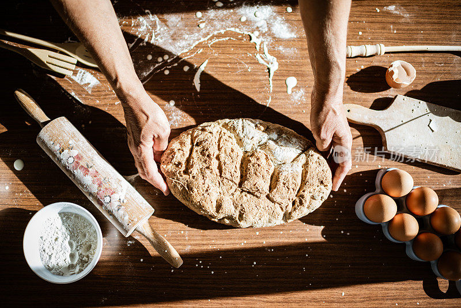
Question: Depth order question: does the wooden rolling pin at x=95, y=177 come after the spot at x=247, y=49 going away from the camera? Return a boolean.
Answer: False

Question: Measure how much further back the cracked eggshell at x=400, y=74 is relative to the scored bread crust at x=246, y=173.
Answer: 8.7 cm.

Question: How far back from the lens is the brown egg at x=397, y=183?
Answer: 48.8 cm.

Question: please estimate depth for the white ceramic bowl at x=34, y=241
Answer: 48.3 cm.

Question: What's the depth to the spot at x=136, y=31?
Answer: 55.2 cm.

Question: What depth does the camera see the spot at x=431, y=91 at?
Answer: 56.5 cm.

